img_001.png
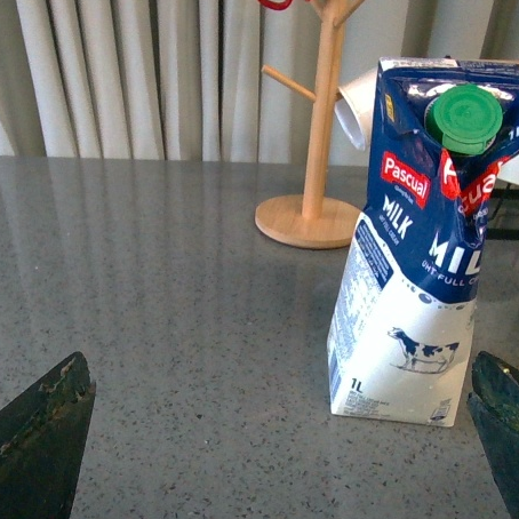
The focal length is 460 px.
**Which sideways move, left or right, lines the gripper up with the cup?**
Right

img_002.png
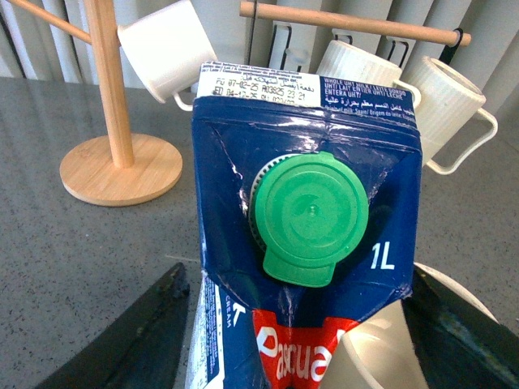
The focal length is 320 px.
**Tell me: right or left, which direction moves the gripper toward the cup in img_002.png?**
Left

